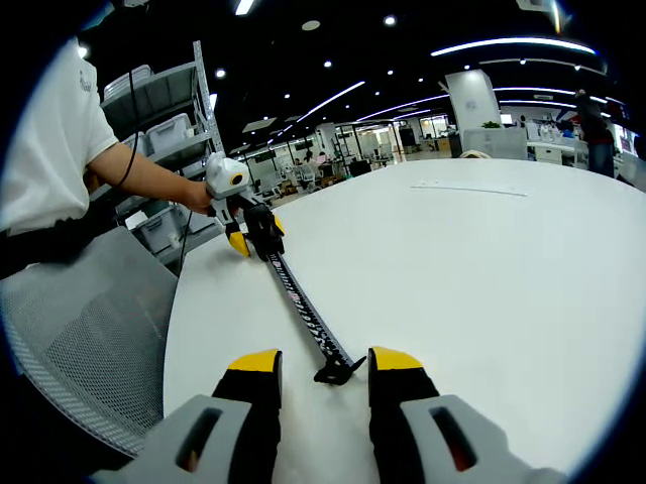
<question>From the camera's point of view, is the spot at (159, 292) more than 600 mm away? Reply YES or NO.</question>
<answer>NO.</answer>
<question>Give me the depth of the case at pixel (263, 233). Measure in mm.</question>
<answer>324 mm.</answer>
